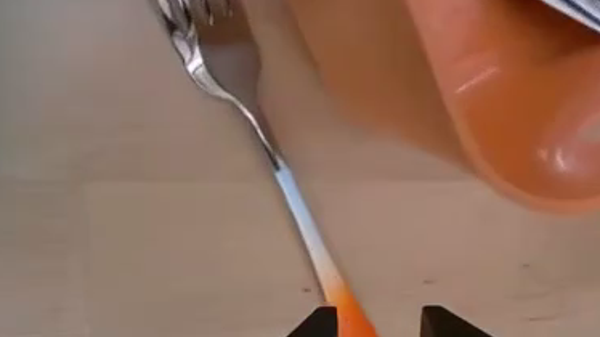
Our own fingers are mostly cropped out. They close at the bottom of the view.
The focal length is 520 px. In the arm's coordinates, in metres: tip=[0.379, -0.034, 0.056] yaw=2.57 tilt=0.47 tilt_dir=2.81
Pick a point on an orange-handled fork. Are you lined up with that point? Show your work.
Orange-handled fork: pixel (291, 206)
Spot straight below the gripper: (273, 254)
Offset right in the picture: about 0.006 m
Offset up in the picture: about 0.015 m
Picture right, in the arm's axes = (cos(yaw), sin(yaw)) = (cos(2.57), sin(2.57)) = (-0.841, 0.541)
Picture up, in the arm's axes = (-sin(yaw), cos(yaw)) = (-0.541, -0.841)
Move = offset right * picture right + offset up * picture up = 0.006 * (-0.841, 0.541) + 0.015 * (-0.541, -0.841) = (-0.013, -0.009) m
Target = tip + move = (0.379, -0.034) + (-0.013, -0.009) = (0.366, -0.043) m
Distance to move = sqrt((-0.013)^2 + (-0.009)^2) = 0.016 m
Lined up (within 0.02 m)? 0.016 < 0.02, so yes
